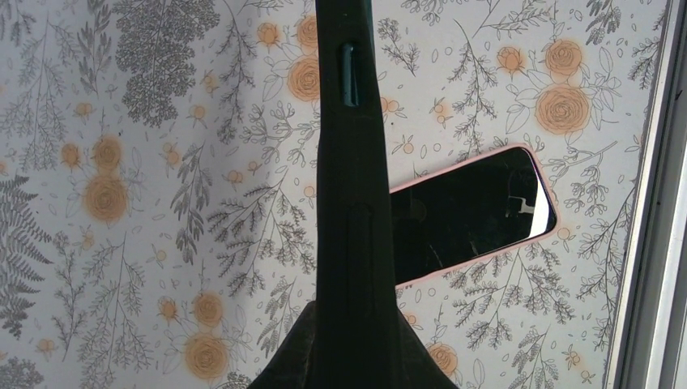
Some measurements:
**Question:** camera-to-point x=27, y=38 minus camera-to-point x=626, y=25? Use cm. Digits only.
**Answer:** 7.5

**Question:** camera-to-point x=23, y=240 minus camera-to-point x=666, y=296? Use cm. Digits only.
**Answer:** 7.9

**Question:** Find the distance between point x=662, y=302 and point x=27, y=38. Use cm. Digits only.
**Answer:** 59.9

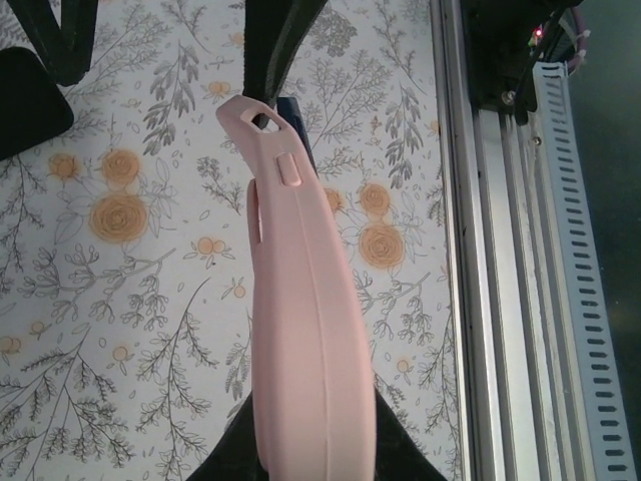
**Question:** camera-to-point x=163, y=72 minus camera-to-point x=328, y=308? Use cm. Digits only.
**Answer:** 28.6

**Question:** Find the distance between point x=558, y=365 and point x=328, y=308. Use cm. Digits only.
**Answer:** 36.9

